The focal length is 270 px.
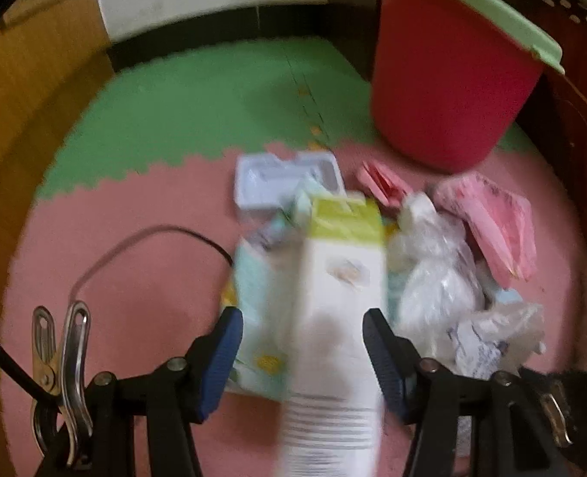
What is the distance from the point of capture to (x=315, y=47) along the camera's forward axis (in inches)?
22.48

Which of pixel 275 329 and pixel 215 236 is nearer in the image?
pixel 275 329

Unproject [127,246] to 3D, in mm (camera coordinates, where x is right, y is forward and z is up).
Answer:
(-197, 270, -8)

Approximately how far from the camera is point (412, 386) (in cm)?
6.5

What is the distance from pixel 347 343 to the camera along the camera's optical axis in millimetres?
141

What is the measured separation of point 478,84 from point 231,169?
30.7 cm

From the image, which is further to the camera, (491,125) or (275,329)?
(491,125)

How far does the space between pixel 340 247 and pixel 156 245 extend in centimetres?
20.9

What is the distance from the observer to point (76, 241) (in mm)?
275

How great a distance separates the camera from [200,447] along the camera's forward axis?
17.1 cm

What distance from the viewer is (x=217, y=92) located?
1.436 ft

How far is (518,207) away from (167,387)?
0.941ft

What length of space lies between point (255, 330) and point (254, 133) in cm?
28.4

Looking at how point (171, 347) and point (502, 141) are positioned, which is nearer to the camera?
point (171, 347)

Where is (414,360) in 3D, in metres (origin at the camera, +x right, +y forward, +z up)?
(0.039, 0.074, -0.040)

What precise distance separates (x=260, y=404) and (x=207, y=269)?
140 mm

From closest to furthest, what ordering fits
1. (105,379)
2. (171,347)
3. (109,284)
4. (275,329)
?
(105,379) → (275,329) → (171,347) → (109,284)

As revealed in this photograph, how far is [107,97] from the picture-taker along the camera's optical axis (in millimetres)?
494

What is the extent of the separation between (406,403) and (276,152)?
329 mm

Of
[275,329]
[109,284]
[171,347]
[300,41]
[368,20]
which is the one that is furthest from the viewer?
[300,41]

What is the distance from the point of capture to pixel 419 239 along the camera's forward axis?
0.580 feet

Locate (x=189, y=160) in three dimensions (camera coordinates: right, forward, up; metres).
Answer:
(-0.144, 0.336, 0.108)

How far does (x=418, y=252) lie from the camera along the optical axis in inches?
6.88
